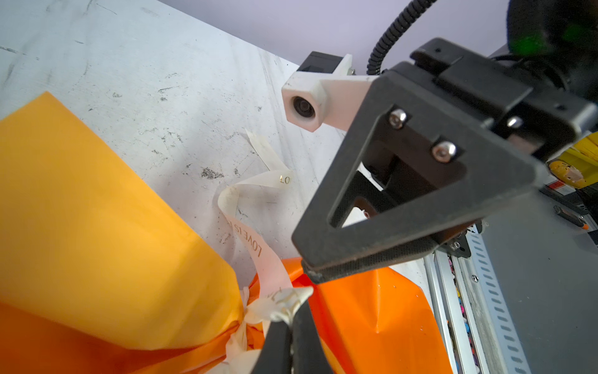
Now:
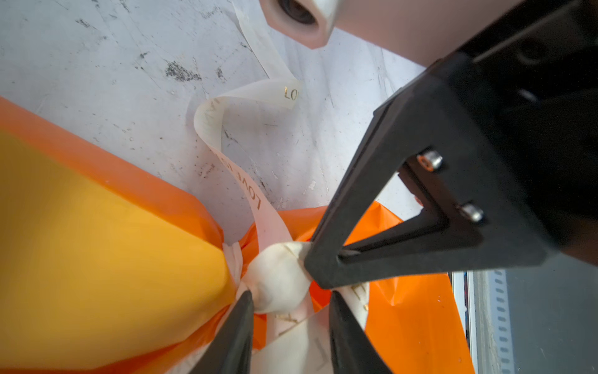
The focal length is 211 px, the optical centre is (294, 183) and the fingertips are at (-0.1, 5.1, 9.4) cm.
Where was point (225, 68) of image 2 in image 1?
[239, 168]
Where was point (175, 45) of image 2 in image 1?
[208, 157]
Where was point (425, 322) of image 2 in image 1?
[407, 346]
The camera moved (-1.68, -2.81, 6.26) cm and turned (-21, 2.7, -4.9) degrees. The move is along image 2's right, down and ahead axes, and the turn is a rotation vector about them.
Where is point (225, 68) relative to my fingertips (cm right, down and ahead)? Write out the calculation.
Same point in image 1: (239, 168)
Lens distortion: small, but non-square pixels can throw off triangulation
Depth by eye ≈ 19.9 cm
Right of the camera ≈ -6.5 cm
Down from the camera ≈ -10.1 cm
Offset = (right, down, depth) − fingertips = (-6.5, -10.1, 19.9) − (-0.1, 5.1, 9.4) = (-6.4, -15.2, 10.5) cm
If I closed now, would that point be between the fingertips? no
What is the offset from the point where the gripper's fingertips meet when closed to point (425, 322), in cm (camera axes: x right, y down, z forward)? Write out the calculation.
Same point in image 1: (407, 346)
Lens distortion: small
Corrected for the turn = (407, 346) rotated by (21, -2.7, 4.9) degrees = (367, 251)
Disparity in y = 251 − 322 = -71 px
Pixels from centre = 251 − 183 = 68 px
Depth = (focal length × move down − pixels from centre × move ahead) / disparity = (211 × (-2.81) − 68 × 6.26) / (-71) = (-592.91 − 425.68) / (-71) = -1018.59 / (-71) = 14.3 cm
Right of the camera ≈ 8.9 cm
Down from the camera ≈ 8.8 cm
Offset = (right, down, depth) − fingertips = (8.9, 8.8, 14.3) − (-0.1, 5.1, 9.4) = (9.0, 3.7, 4.9) cm
If I closed now, would that point be between the fingertips? no
